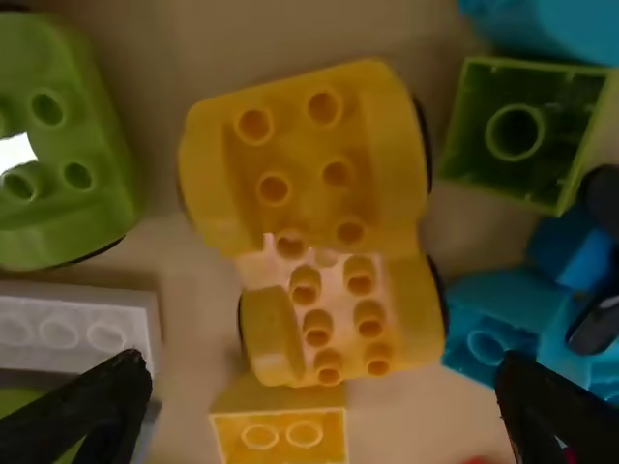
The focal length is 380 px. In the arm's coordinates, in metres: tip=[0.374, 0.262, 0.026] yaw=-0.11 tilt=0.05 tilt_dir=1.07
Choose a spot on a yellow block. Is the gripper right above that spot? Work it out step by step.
Yellow block: pixel (263, 424)
Spot straight below the gripper: (318, 325)
Offset right in the picture ≈ -0.020 m
Offset up in the picture ≈ -0.047 m
Picture right, in the arm's axes = (cos(yaw), sin(yaw)) = (cos(-0.11), sin(-0.11)) = (0.994, -0.110)
Picture up, in the arm's axes = (-sin(yaw), cos(yaw)) = (0.110, 0.994)
Move = offset right × picture right + offset up × picture up = -0.020 × (0.994, -0.110) + (-0.047) × (0.110, 0.994) = (-0.025, -0.045) m
Goal = tip + move = (0.374, 0.262) + (-0.025, -0.045) = (0.349, 0.217) m
Length of the move = √((-0.025)² + (-0.045)²) = 0.051 m
Lined up (within 0.02 m)? 0.051 ≥ 0.02, so no
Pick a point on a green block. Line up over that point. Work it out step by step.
Green block: pixel (523, 118)
Spot straight below the gripper: (318, 325)
Offset right in the picture ≈ 0.052 m
Offset up in the picture ≈ 0.058 m
Picture right, in the arm's axes = (cos(yaw), sin(yaw)) = (cos(-0.11), sin(-0.11)) = (0.994, -0.110)
Picture up, in the arm's axes = (-sin(yaw), cos(yaw)) = (0.110, 0.994)
Move = offset right × picture right + offset up × picture up = 0.052 × (0.994, -0.110) + 0.058 × (0.110, 0.994) = (0.058, 0.052) m
Goal = tip + move = (0.374, 0.262) + (0.058, 0.052) = (0.432, 0.314) m
Length of the move = √(0.058² + 0.052²) = 0.078 m
Already lined up (within 0.02 m)? 0.078 ≥ 0.02, so no
